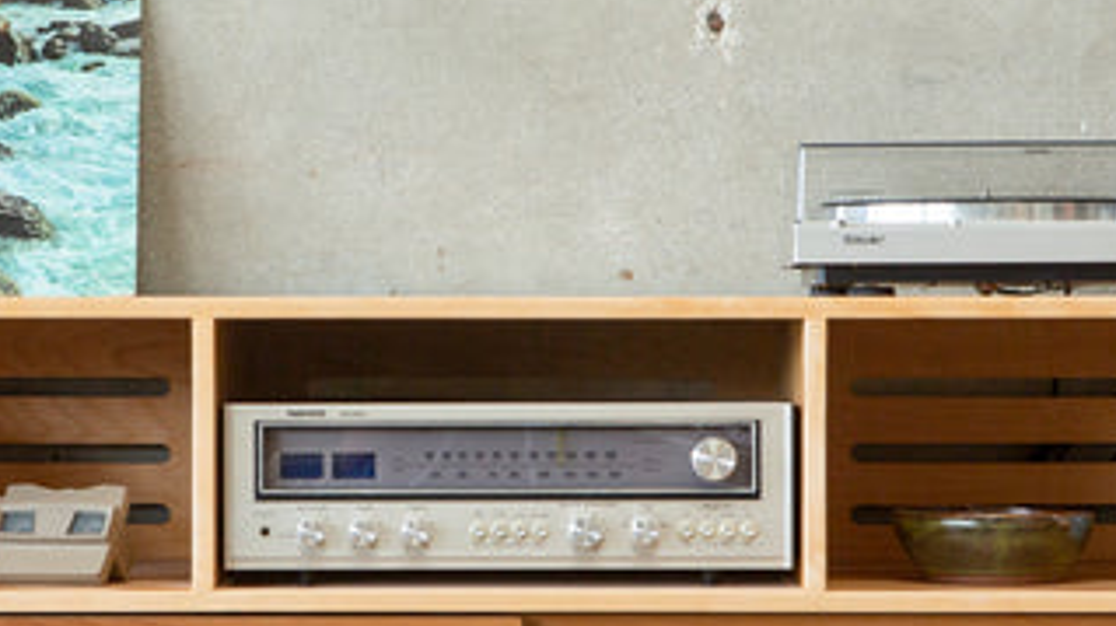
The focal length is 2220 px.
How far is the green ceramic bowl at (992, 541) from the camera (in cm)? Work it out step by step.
Edge pixels: (894, 527), (1093, 527)
Real size ≈ 20.6 cm
Size in pixels = 1093 - 894 = 199 px
Depth = focal length * real size / size in pixels = 2220 * 20.6 / 199 = 229.8 cm
